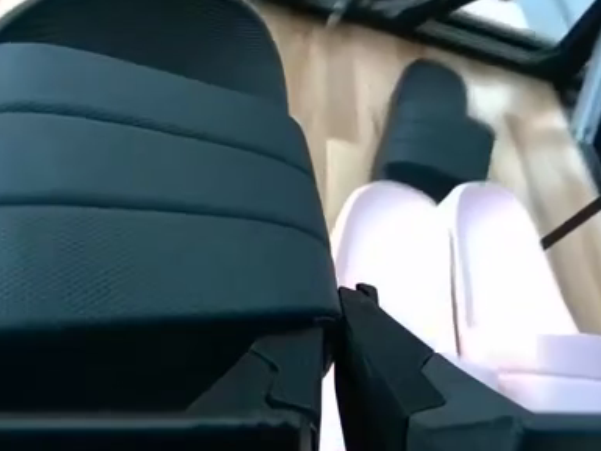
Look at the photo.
> From where the camera stands, is point (529, 272) or point (269, 361) closer?
point (269, 361)
> Please report the distance between the lens and point (517, 423).
approx. 3.9 cm
> which is nearer, point (451, 119) or point (352, 337)
point (352, 337)
> Between point (489, 194) and point (352, 337), how far is it?
approx. 31.0 cm
> Camera-to-point (200, 149) range?
approx. 10.0 cm
> Estimate the real-world distance between point (517, 423) and point (200, 149).
approx. 7.8 cm
> What's the distance to point (489, 194) from the camera position?
approx. 36.3 cm
